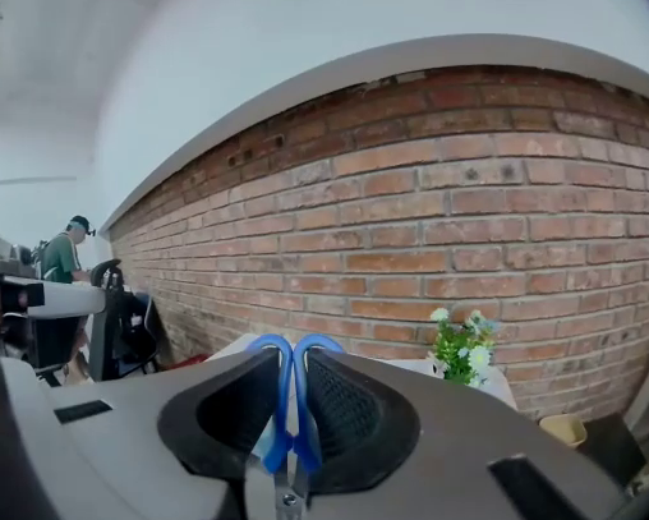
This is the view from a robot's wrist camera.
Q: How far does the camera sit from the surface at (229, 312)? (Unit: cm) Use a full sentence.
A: Seen from the camera, the surface at (229, 312) lies at a depth of 69.7 cm.
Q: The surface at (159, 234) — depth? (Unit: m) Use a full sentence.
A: The surface at (159, 234) appears at a camera distance of 0.844 m.
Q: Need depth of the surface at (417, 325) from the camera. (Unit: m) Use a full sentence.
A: The surface at (417, 325) sits 0.450 m from the camera.
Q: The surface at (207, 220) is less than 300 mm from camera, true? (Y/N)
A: N.
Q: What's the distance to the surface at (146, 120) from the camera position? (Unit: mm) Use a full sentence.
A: In this image, the depth of the surface at (146, 120) is roughly 525 mm.
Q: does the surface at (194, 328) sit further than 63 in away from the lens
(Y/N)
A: N.
